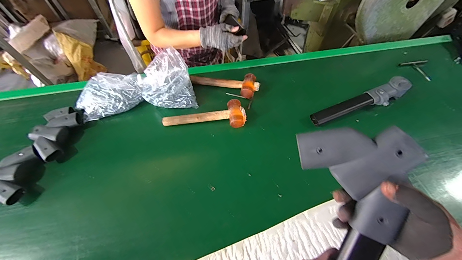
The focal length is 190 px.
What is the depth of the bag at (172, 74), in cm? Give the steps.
Edge pixels: (168, 47), (168, 108)
True span: about 21.0 cm
Span in the image = 108 - 47 = 61 px
Distance from the camera = focal length * true span / span in the image = 190 * 21.0 / 61 = 65.4 cm
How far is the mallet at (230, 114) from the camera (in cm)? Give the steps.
Edge pixels: (162, 118), (247, 118)
True span: about 29.6 cm
Span in the image = 247 - 162 = 85 px
Distance from the camera = focal length * true span / span in the image = 190 * 29.6 / 85 = 66.2 cm
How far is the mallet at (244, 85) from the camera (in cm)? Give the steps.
Edge pixels: (192, 83), (256, 80)
True span: about 25.3 cm
Span in the image = sqrt((256 - 192)^2 + (83 - 80)^2) = 64 px
Distance from the camera = focal length * true span / span in the image = 190 * 25.3 / 64 = 75.1 cm
